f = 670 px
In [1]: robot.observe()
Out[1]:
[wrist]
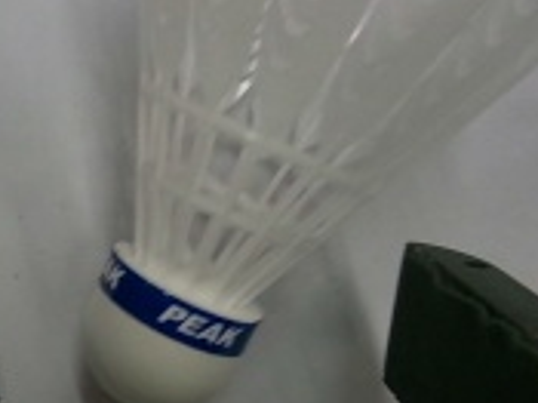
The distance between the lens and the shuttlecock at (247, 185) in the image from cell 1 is 3.5 inches.
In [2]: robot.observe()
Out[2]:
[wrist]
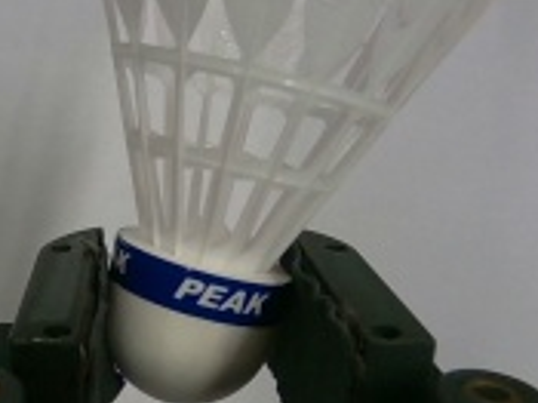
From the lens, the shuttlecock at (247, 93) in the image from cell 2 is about 2.8 inches away.
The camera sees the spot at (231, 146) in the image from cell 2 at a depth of 2.9 inches.
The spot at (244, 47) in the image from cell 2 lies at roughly 2.7 inches from the camera.
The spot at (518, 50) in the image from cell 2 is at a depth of 10.8 inches.
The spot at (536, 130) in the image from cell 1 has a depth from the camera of 5.1 inches.
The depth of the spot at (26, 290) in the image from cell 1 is 4.5 inches.
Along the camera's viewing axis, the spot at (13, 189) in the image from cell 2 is 8.2 inches out.
